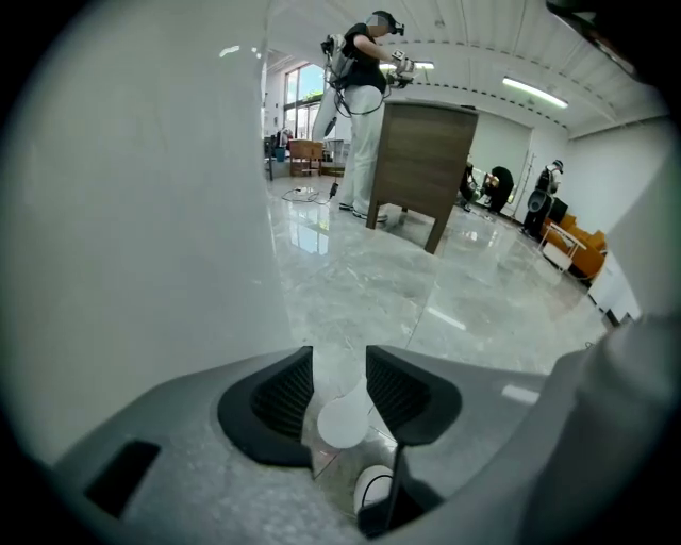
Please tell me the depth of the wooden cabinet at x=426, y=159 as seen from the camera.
That's 65.2cm.
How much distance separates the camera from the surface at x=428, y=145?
Roughly 61.2cm.
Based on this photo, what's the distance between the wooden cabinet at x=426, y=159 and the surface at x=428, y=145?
Approximately 7.0cm.
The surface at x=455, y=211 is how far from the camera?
It's 205.7cm away.
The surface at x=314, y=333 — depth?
Looks like 42.2cm.
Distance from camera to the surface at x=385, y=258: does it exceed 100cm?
No
